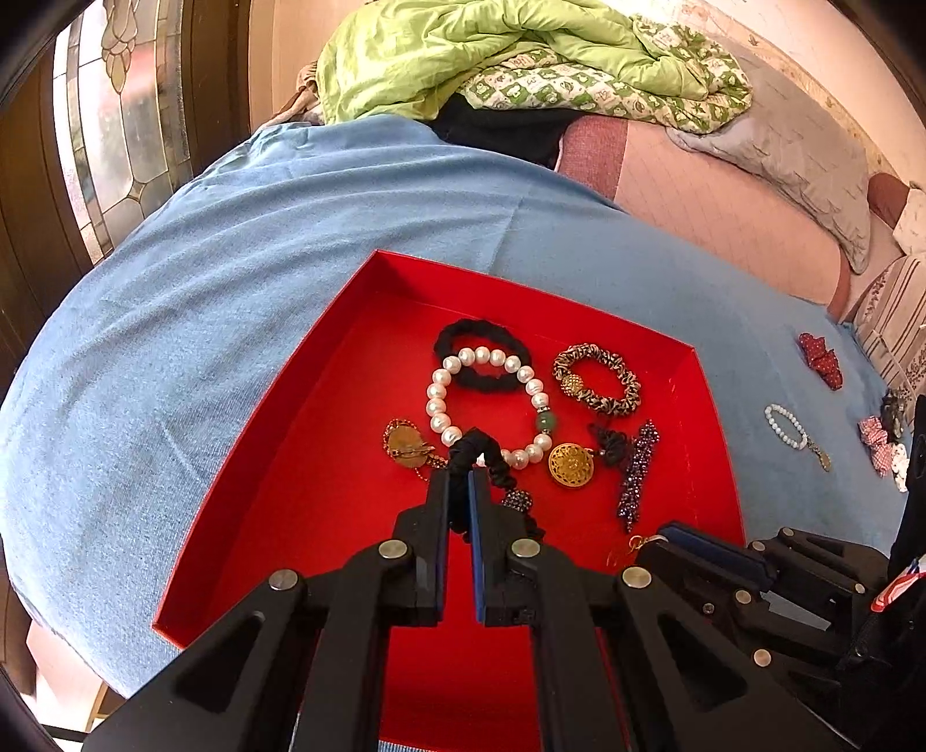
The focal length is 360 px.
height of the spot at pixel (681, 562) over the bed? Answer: It's 0.054 meters up.
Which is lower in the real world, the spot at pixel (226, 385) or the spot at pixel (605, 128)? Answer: The spot at pixel (226, 385) is lower.
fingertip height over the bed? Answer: The tips are 0.036 meters up.
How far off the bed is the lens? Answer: It's 0.159 meters up.
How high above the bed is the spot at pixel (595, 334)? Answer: It's 0.019 meters up.
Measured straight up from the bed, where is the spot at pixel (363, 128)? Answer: It's 0.032 meters up.
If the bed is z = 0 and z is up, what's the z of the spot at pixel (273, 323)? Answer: It's 0.000 meters up.
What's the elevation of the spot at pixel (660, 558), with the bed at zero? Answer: It's 0.046 meters up.
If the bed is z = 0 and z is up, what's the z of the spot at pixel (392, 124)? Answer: It's 0.039 meters up.
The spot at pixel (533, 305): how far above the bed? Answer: Its height is 0.025 meters.
